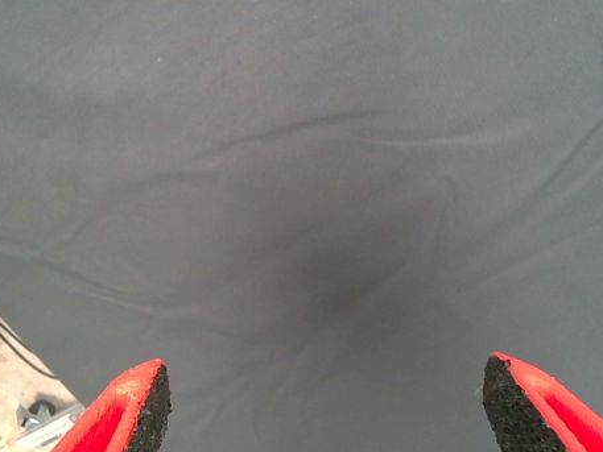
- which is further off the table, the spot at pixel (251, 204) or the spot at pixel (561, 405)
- the spot at pixel (561, 405)
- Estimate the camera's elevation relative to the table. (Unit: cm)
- around 29.8 cm
